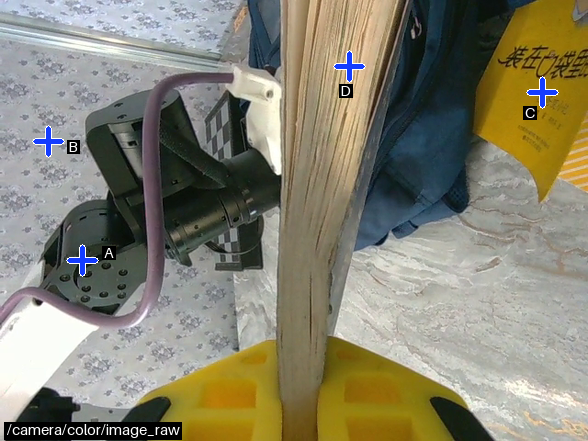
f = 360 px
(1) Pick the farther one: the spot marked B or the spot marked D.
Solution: The spot marked B.
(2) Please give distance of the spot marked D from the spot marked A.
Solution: 10.0 inches.
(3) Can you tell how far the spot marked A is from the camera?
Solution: 9.9 inches.
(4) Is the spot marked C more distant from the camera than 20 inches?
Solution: No.
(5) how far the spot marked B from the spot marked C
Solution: 33.3 inches.
